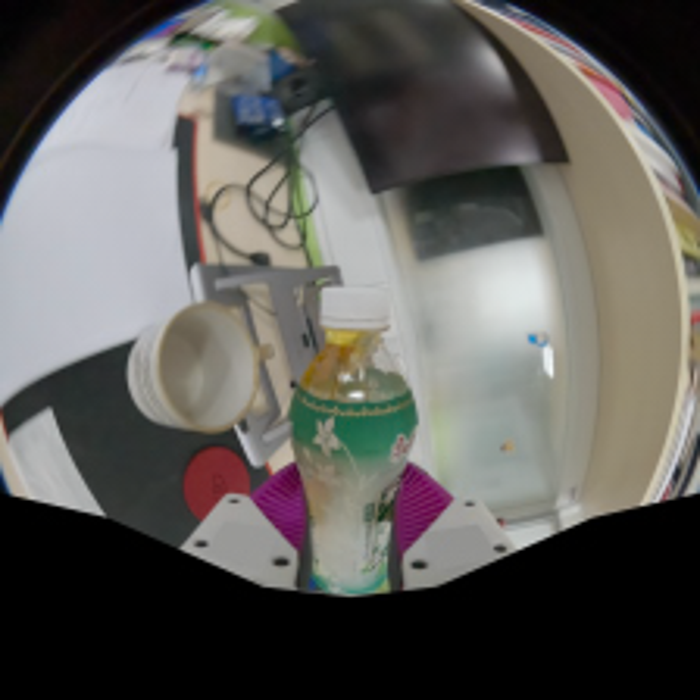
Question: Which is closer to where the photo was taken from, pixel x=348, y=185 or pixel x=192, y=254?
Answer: Pixel x=192, y=254 is closer to the camera.

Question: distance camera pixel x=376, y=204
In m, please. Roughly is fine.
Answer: It's roughly 0.39 m from the lens.

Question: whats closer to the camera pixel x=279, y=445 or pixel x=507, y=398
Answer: Pixel x=279, y=445 is in front.

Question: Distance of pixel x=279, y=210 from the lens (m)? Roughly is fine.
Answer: It's about 0.37 m away.

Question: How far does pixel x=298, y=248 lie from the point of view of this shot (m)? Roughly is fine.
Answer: Close to 0.43 m.

